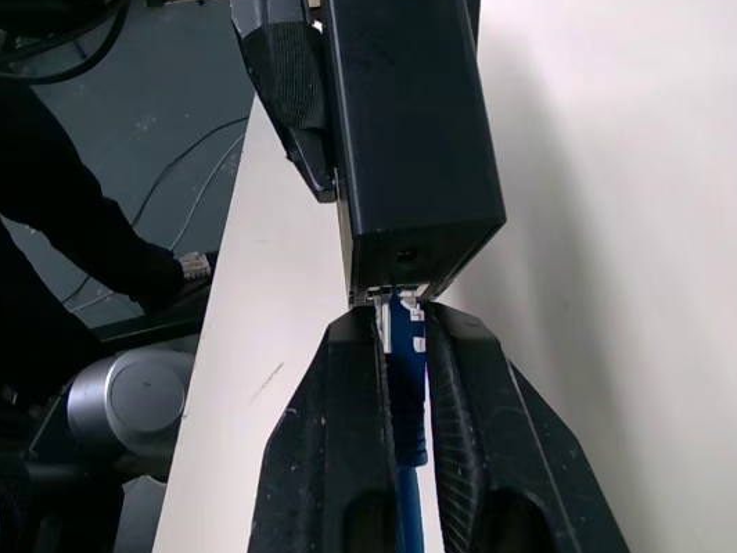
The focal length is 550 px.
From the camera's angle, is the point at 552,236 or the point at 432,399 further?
the point at 552,236

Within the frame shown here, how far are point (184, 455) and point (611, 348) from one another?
17.6 centimetres

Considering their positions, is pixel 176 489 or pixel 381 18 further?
pixel 176 489

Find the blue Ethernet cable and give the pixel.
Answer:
[407,426]

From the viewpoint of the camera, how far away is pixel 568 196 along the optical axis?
0.793ft

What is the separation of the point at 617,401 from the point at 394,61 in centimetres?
15.5

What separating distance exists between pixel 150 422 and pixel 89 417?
40 mm

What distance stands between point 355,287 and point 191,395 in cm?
18.2

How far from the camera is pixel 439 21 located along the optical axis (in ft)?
0.270

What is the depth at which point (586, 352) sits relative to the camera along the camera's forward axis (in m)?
0.202

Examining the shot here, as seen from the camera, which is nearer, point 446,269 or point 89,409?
point 446,269

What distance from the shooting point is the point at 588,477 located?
0.063 metres

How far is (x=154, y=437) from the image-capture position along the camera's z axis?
1.237ft

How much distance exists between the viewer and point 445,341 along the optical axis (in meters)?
0.085

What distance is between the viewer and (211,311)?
27.5 cm

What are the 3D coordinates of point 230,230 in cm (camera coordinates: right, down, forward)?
(-7.5, -2.5, 29.7)

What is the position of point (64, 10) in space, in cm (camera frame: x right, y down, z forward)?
(-11.9, -10.4, 20.7)

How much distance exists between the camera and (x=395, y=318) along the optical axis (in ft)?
0.310
